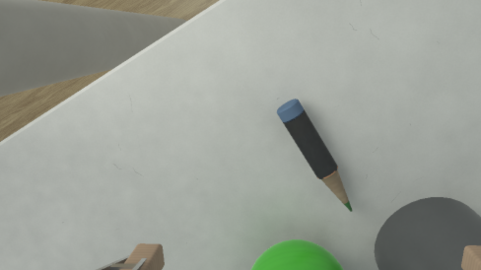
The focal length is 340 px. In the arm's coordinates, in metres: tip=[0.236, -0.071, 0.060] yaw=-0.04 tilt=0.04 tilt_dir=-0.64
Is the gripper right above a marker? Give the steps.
Marker: at (312, 147)
Going straight down, the gripper lands at: (292, 147)
Error right in the picture ≈ 0.012 m
Error up in the picture ≈ 0.005 m
Picture right, in the arm's axes = (cos(yaw), sin(yaw)) = (cos(-0.04), sin(-0.04)) = (0.999, -0.040)
Picture up, in the arm's axes = (-sin(yaw), cos(yaw)) = (0.040, 0.999)
Move = error right * picture right + error up * picture up = 0.012 * (0.999, -0.040) + 0.005 * (0.040, 0.999) = (0.012, 0.005) m
New position = tip + move = (0.236, -0.071) + (0.012, 0.005) = (0.248, -0.066) m
Length of the move = sqrt(0.012^2 + 0.005^2) = 0.013 m
Lined up (within 0.02 m)? 0.013 < 0.02, so yes
